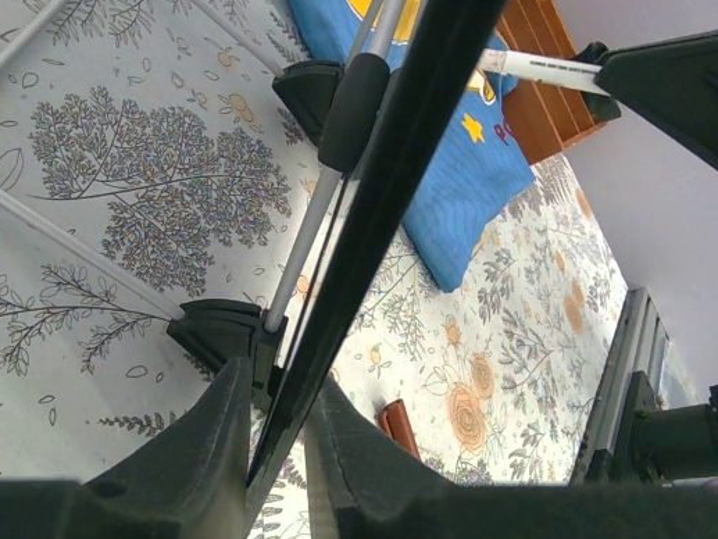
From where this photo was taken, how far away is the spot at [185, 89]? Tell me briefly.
Somewhere near 268 mm.
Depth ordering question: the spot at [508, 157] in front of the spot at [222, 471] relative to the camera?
No.
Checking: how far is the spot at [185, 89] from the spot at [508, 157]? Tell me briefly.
Estimated: 317 mm.
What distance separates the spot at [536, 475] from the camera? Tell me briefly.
It's about 410 mm away.
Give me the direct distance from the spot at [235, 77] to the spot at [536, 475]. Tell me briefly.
I'd say 317 mm.
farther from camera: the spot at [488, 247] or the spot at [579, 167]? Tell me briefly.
Probably the spot at [579, 167].
